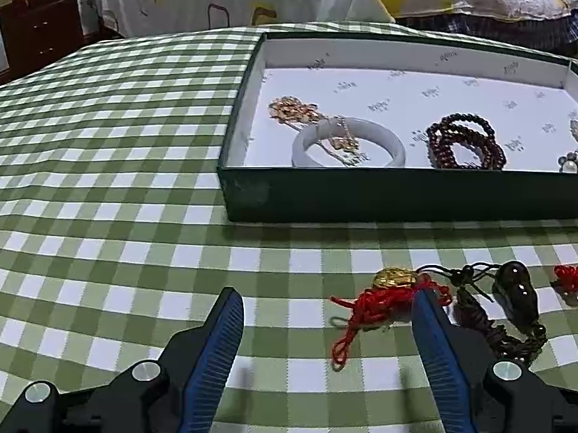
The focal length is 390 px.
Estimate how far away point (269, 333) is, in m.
0.150
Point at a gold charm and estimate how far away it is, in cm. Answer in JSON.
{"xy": [389, 278], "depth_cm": 16.8}
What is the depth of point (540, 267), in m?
0.180
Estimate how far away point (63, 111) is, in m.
0.289
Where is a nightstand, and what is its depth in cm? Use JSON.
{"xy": [41, 29], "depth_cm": 139.8}
